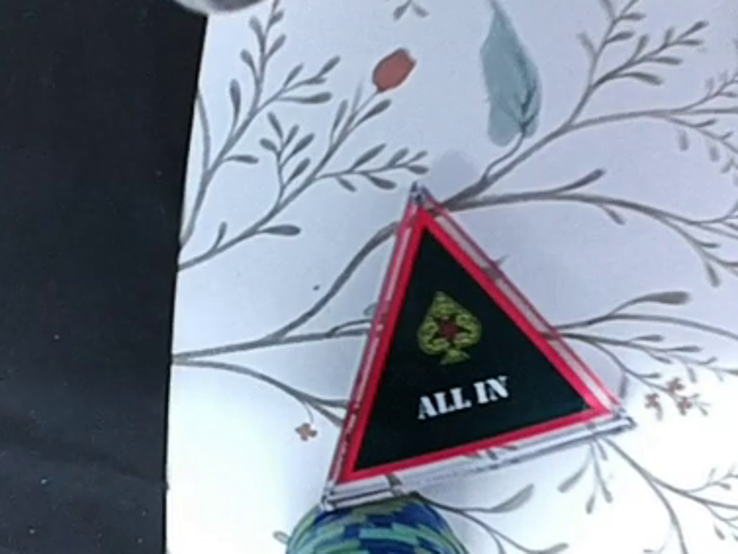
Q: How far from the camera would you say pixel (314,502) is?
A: 13.9 cm
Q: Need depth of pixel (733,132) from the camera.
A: 13.2 cm
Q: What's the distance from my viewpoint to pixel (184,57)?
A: 12.8 cm
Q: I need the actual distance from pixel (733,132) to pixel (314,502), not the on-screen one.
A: 12.4 cm
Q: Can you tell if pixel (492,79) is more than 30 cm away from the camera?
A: No
